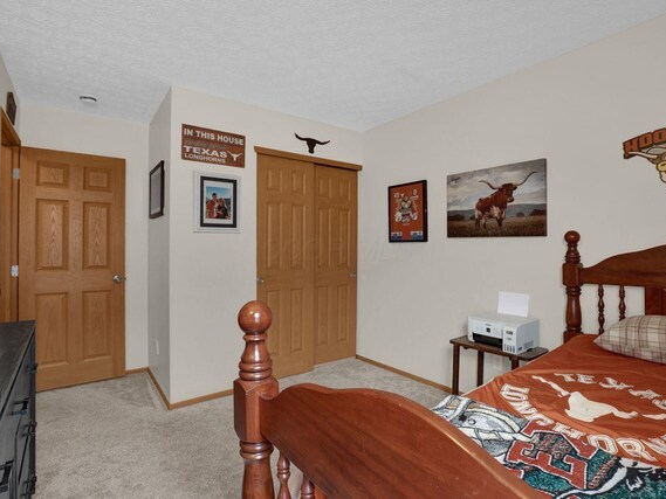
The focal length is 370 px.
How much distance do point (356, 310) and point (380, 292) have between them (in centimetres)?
46

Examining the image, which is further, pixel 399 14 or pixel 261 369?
pixel 399 14

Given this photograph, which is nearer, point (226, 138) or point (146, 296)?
point (226, 138)

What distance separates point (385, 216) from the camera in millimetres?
3818

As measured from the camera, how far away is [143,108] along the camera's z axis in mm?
3309

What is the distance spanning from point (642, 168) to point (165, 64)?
3089 millimetres

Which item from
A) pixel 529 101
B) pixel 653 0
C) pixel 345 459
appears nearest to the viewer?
pixel 345 459

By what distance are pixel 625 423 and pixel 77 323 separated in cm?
395

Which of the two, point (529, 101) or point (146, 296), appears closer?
point (529, 101)

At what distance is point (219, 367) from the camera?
3131mm

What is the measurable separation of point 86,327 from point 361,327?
8.80ft

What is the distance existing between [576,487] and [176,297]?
2.76m

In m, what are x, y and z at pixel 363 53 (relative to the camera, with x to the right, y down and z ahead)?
(0.20, -1.30, 2.45)

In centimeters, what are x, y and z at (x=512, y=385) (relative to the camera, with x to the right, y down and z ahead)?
(74, 56, 153)

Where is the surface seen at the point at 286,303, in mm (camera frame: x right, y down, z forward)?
(-452, 522, 3601)

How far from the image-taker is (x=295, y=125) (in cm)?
359

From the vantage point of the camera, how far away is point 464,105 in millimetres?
3067

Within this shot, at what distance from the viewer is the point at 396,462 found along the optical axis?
535 millimetres

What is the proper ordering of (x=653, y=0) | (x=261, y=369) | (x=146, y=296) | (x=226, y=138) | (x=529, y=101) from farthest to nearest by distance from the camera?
(x=146, y=296), (x=226, y=138), (x=529, y=101), (x=653, y=0), (x=261, y=369)

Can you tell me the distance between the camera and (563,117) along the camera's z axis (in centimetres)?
246

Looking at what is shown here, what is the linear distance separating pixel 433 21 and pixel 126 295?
346 cm

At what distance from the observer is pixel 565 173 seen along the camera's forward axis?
2.45m

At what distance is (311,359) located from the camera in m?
3.77
